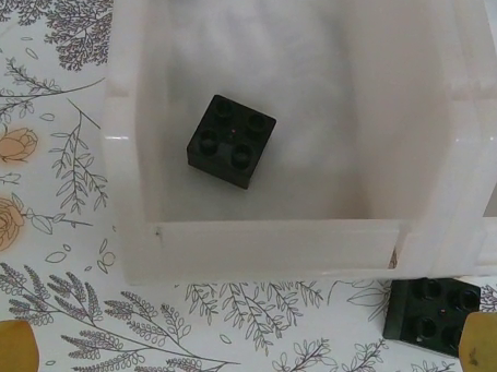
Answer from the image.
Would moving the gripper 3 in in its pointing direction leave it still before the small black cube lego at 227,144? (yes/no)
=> yes
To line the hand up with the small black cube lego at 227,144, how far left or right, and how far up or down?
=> left 0.3 in, then up 0.1 in
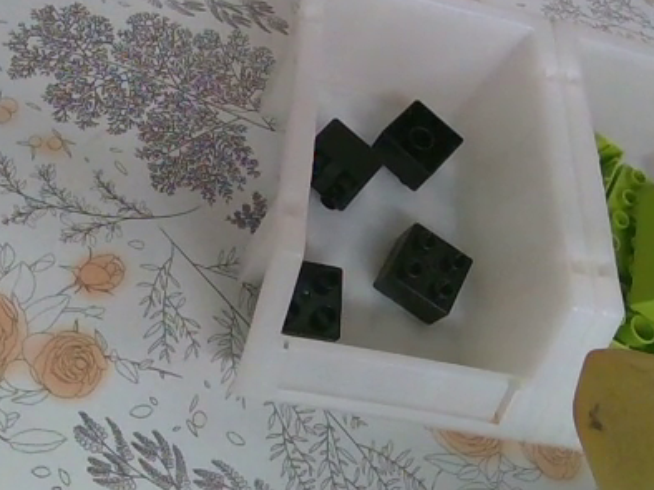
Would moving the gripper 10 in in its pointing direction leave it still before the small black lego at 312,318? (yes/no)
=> no
